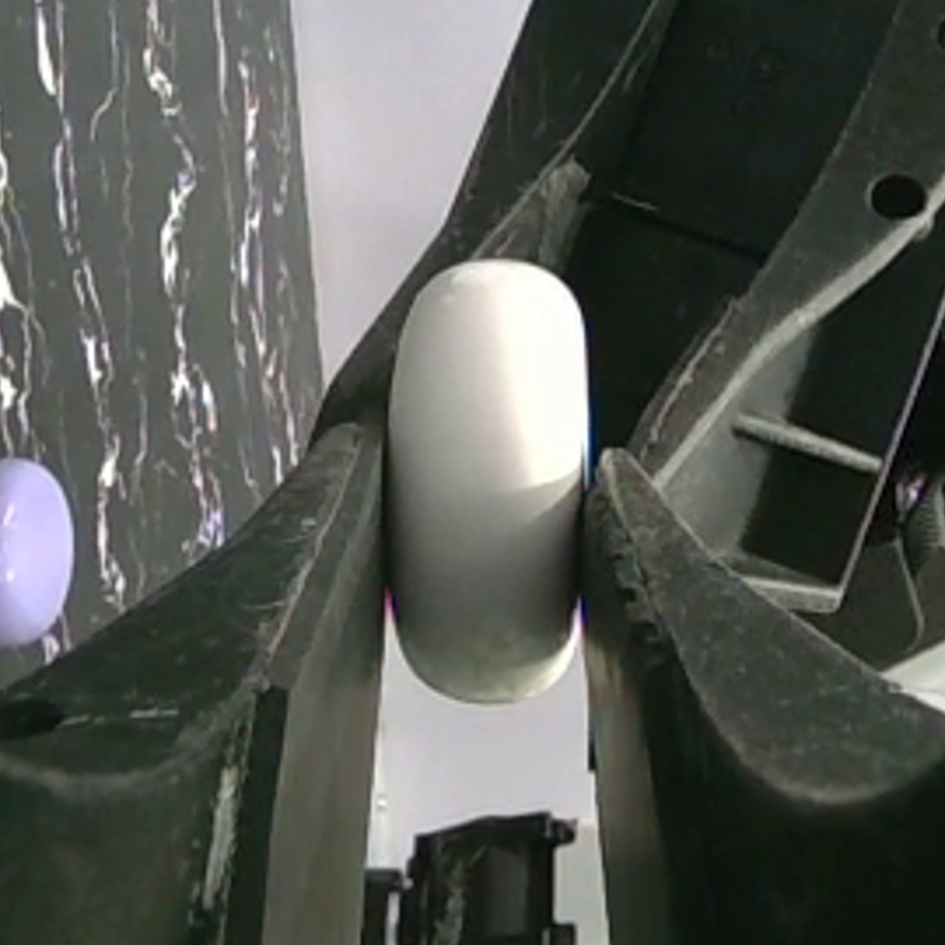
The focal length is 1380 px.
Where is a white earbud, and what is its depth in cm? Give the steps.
Position in the image: (491, 365)
Edges: (486, 264), (486, 701)
Size in pixels = 701 - 264 = 437 px
Actual size ≈ 4.5 cm
Distance = focal length · actual size / size in pixels = 1380 · 4.5 / 437 = 14.2 cm
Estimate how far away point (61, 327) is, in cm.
43.6
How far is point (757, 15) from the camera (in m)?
0.234
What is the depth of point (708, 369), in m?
0.172
